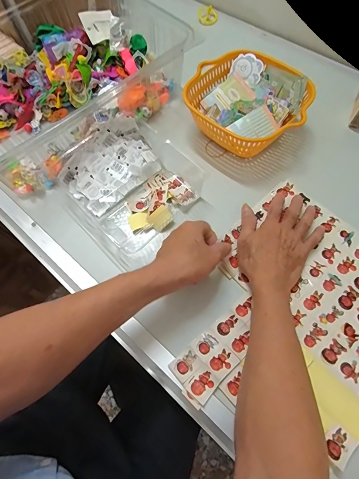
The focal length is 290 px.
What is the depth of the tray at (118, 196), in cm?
49.3
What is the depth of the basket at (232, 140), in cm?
53.3
